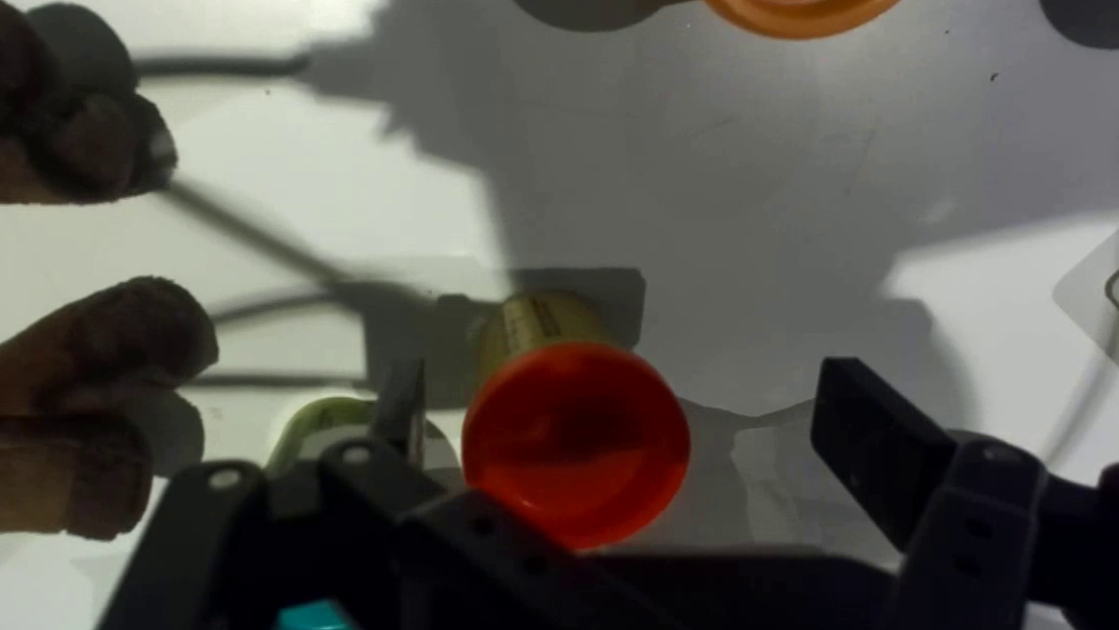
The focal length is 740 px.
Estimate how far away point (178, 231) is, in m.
0.198
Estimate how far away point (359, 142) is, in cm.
19.1
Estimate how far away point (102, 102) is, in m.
0.167
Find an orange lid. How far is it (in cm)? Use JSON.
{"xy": [576, 436], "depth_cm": 16.6}
